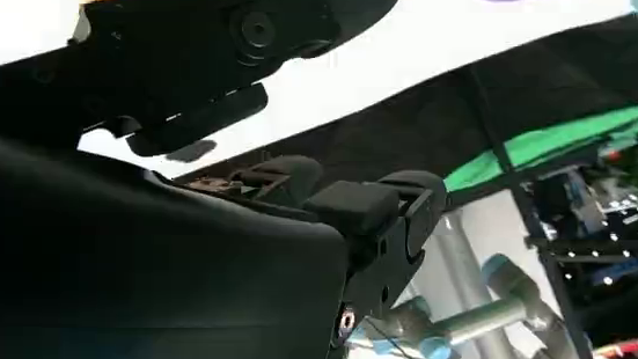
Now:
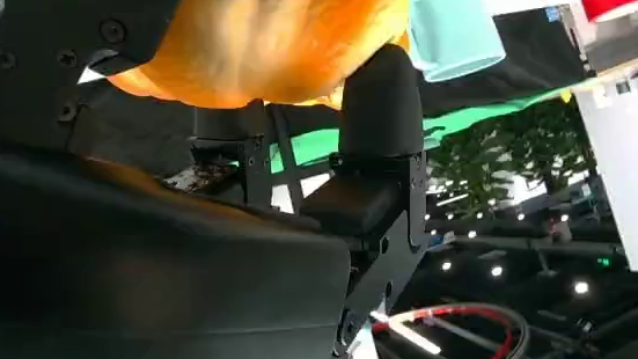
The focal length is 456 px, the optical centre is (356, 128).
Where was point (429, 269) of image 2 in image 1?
[627, 295]
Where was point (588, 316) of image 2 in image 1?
out of view
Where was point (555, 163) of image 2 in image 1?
out of view
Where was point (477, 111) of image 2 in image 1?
out of view
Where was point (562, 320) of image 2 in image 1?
out of view
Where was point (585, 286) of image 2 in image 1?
out of view
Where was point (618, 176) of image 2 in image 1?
out of view
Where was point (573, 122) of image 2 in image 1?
out of view
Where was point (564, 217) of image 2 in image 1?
out of view
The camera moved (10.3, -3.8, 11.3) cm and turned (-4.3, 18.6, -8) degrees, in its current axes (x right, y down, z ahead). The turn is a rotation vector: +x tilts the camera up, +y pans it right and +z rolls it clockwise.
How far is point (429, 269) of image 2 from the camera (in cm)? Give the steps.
Same point in image 1: (627, 295)
Lens distortion: small
Without the rotation = (627, 295) rotated by (4.3, -18.6, 8) degrees = (431, 262)
Parallax in y = 262 - 269 = -7 px, too small to triangulate
Estimated depth ≈ 547.9 cm
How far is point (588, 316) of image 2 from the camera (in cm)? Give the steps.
Same point in image 1: out of view, so can't triangulate
Estimated depth ≈ 431.2 cm
